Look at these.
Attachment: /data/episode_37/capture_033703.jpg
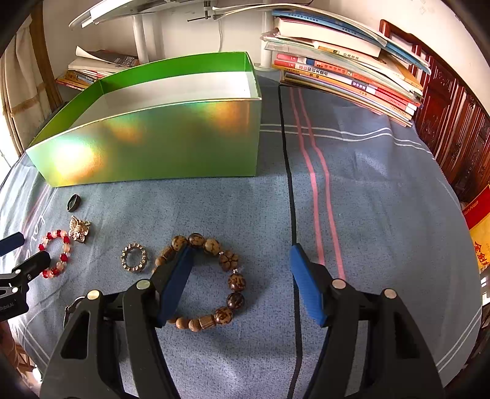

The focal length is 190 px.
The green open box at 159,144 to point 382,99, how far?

Straight line: 15.1 inches.

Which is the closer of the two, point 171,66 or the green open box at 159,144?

The green open box at 159,144 is nearer the lens.

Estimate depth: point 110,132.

Roughly 4.5 inches.

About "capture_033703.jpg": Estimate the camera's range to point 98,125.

It's roughly 4.2 inches from the lens.

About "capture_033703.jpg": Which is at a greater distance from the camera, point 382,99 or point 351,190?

Farther: point 382,99

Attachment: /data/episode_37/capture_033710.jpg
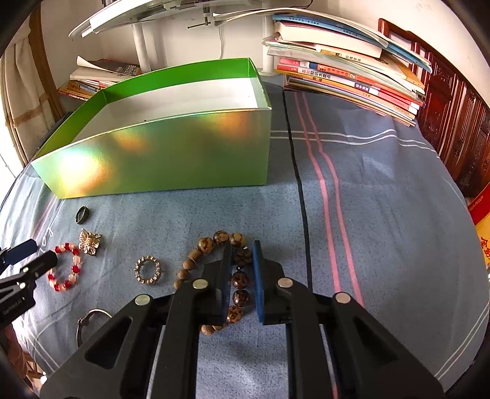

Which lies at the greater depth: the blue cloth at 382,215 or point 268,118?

I think the blue cloth at 382,215.

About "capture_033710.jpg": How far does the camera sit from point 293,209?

It's roughly 6.0 inches from the lens.

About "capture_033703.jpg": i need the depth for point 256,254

Looks like 5.0 inches.

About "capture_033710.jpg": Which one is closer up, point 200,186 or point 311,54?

Going with point 200,186.

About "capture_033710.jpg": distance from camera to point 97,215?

About 6.1 inches.

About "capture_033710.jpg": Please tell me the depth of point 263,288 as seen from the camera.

Approximately 3.0 inches.

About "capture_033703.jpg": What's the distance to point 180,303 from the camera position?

Somewhere near 4.1 inches.

